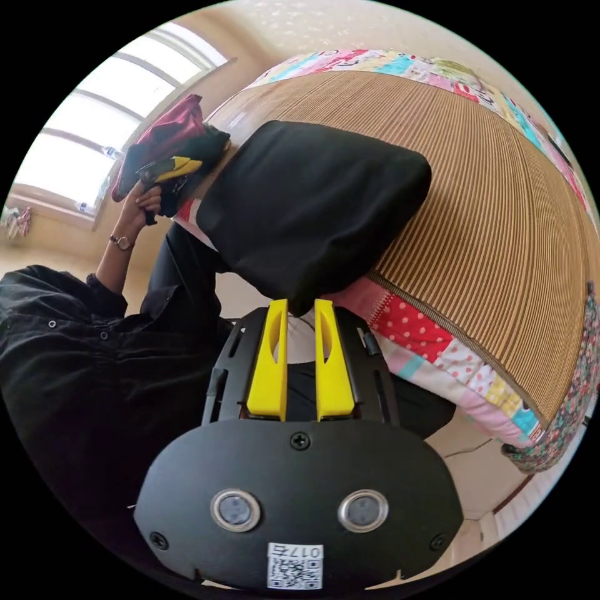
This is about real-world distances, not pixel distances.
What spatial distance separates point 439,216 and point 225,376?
0.316 metres

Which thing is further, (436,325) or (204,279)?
(204,279)

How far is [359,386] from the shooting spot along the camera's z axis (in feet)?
0.215

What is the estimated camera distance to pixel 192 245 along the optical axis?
436 mm

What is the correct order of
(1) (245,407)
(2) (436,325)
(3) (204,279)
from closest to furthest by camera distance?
(1) (245,407), (2) (436,325), (3) (204,279)

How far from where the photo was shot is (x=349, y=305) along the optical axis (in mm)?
253

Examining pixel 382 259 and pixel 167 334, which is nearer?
pixel 382 259

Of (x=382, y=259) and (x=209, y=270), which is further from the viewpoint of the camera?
(x=209, y=270)

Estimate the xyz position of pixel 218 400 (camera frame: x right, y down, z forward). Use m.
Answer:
(-0.034, 0.039, 0.062)

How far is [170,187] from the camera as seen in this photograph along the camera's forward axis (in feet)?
1.183

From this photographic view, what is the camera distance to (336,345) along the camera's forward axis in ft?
0.277

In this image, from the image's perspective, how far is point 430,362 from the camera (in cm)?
20.1

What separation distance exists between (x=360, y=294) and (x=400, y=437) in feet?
0.696

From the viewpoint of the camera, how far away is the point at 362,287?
23.5cm

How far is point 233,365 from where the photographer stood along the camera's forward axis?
74 mm

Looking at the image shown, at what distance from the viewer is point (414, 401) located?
0.684ft

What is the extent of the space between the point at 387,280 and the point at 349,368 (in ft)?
0.600

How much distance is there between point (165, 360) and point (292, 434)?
33.9 cm

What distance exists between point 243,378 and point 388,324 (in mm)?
216

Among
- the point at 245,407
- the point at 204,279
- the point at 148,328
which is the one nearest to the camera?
the point at 245,407

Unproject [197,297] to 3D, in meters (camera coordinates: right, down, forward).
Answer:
(-0.270, -0.022, 0.412)

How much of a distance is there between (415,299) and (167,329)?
48.6 cm

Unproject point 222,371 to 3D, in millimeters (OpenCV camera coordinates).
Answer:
(-35, 29, 72)
